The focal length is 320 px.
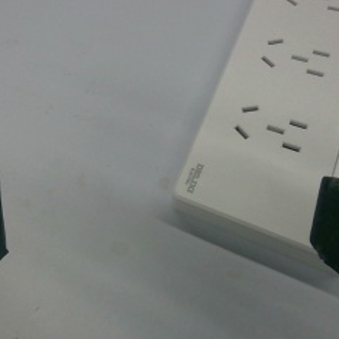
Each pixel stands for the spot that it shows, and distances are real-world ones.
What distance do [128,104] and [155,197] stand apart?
6.2 cm

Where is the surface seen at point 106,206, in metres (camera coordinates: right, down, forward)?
(-0.035, 0.020, 0.171)

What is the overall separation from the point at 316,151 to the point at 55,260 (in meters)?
0.14

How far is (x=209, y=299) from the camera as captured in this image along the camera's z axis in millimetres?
155

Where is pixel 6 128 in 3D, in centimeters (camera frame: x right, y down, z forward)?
(-10.4, -2.7, 19.0)

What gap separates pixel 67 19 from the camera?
0.723ft

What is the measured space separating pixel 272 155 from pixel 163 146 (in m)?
0.06

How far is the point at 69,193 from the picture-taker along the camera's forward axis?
174mm

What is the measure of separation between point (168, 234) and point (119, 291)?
0.04m

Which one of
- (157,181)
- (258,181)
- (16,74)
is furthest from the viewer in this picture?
(16,74)

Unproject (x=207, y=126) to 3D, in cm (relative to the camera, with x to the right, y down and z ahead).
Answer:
(1.8, -2.1, 16.0)

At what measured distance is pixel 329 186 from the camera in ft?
0.30

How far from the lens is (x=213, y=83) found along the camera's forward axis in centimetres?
19.8

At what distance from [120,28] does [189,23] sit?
4.7 cm

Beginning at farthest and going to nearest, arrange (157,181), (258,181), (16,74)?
(16,74)
(157,181)
(258,181)

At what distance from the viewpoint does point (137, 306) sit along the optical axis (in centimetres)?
15.4

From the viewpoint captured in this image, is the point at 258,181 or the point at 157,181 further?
the point at 157,181

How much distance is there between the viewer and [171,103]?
193mm

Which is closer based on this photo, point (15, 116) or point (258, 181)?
point (258, 181)

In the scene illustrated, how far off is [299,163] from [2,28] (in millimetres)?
221

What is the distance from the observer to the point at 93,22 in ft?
0.72

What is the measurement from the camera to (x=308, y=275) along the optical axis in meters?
0.16

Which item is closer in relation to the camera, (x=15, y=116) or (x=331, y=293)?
(x=331, y=293)
